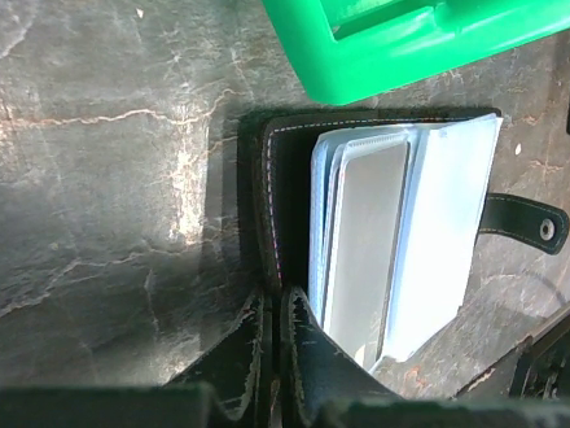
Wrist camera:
Could you work out the distance between the point at <99, 289> and the point at <39, 333>? In inches, please. Just the number. -> 0.6
Compared with the point at <389, 139>, is the point at <228, 378> farther from the camera? Reply YES or NO. -> NO
closest to cam between the point at <39, 333> and the point at <467, 257>? -> point at <39, 333>
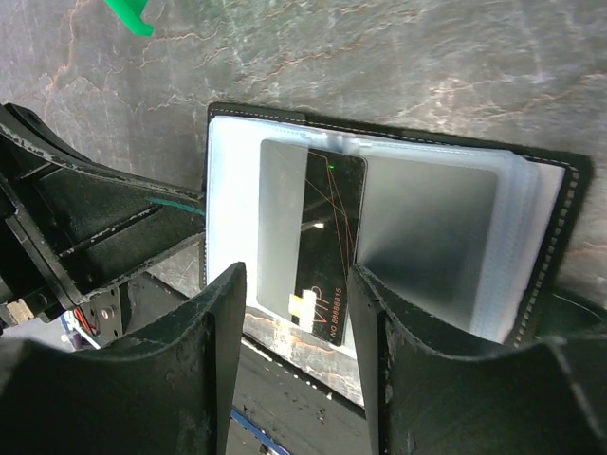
Could you work out the distance between the point at <249, 347> and the point at <49, 113>? In inches, please. Just the number. -> 10.6
Compared with the point at <49, 113>, is the point at <393, 416> farther from the camera? Reply YES or NO. -> NO
closest to cam between the point at <481, 292> and the point at <275, 48>? -> point at <481, 292>
